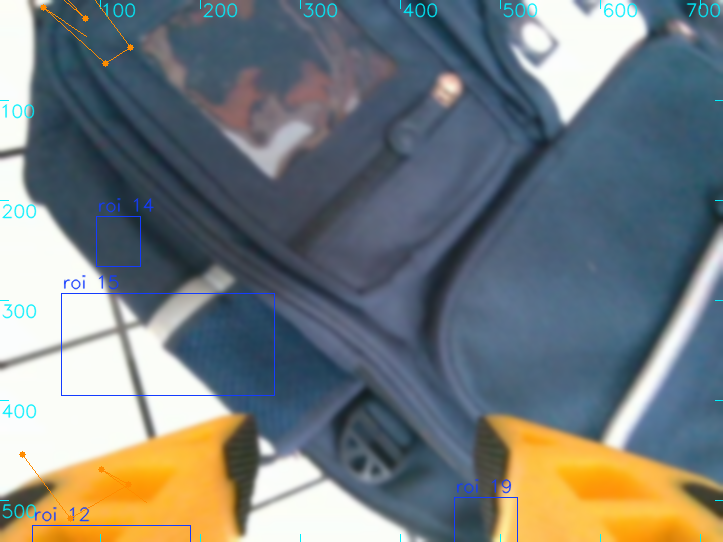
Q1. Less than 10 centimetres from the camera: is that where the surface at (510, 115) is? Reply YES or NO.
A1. NO

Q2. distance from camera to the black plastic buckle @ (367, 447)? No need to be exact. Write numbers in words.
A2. eighteen centimetres

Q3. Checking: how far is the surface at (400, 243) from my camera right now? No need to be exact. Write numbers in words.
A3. nineteen centimetres

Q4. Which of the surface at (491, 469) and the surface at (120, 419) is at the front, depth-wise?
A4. the surface at (491, 469)

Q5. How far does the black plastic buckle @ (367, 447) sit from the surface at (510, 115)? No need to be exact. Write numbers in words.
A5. sixteen centimetres

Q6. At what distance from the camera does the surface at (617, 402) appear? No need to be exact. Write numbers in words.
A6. twenty centimetres

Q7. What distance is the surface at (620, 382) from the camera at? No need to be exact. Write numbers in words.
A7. twenty centimetres

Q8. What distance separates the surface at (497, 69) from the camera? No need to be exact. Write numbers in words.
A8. twenty-one centimetres

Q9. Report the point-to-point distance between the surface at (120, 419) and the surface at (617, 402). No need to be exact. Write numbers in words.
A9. twenty-three centimetres

